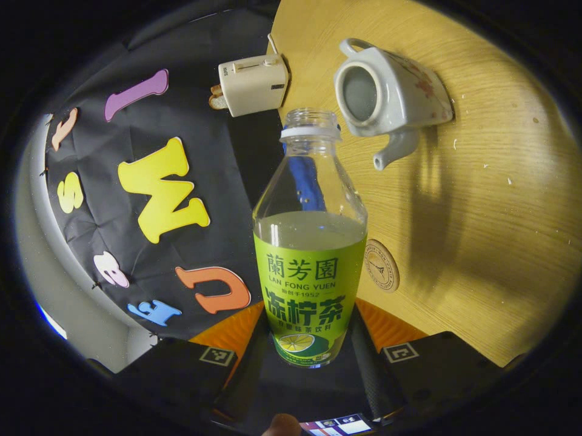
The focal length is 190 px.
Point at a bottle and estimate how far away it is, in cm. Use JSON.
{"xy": [309, 254], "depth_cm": 7.9}
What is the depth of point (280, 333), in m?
0.103
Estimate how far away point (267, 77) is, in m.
0.301
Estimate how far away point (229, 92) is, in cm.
30.2
